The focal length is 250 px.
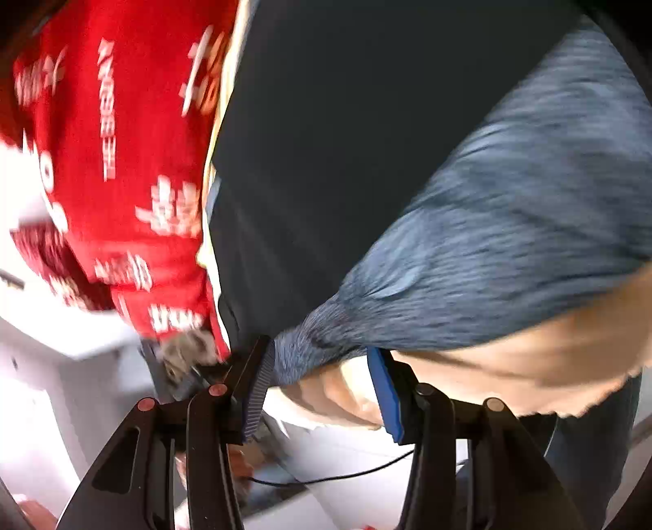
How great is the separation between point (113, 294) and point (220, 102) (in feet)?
3.397

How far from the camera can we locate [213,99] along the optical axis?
1.034 ft

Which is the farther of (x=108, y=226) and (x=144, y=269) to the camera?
(x=144, y=269)

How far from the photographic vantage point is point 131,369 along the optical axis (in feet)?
7.882

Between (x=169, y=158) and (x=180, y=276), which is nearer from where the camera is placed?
(x=169, y=158)

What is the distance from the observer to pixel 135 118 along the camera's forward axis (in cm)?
29.4

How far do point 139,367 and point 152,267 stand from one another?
8.906 ft

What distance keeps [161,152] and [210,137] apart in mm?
105

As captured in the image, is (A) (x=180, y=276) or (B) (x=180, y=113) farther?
(A) (x=180, y=276)

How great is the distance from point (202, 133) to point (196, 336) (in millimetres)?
1197

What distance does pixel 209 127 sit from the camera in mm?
365

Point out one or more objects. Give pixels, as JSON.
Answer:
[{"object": "black pants", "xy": [346, 143]}, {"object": "black cable", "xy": [326, 479]}]

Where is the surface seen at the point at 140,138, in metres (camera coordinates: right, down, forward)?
(-0.345, -0.268, 0.334)

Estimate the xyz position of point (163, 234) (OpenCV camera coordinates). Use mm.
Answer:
(-422, -114, 573)

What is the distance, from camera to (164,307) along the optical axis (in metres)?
1.016

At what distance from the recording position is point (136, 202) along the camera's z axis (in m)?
0.468

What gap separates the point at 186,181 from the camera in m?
0.441

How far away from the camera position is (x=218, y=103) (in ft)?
1.063
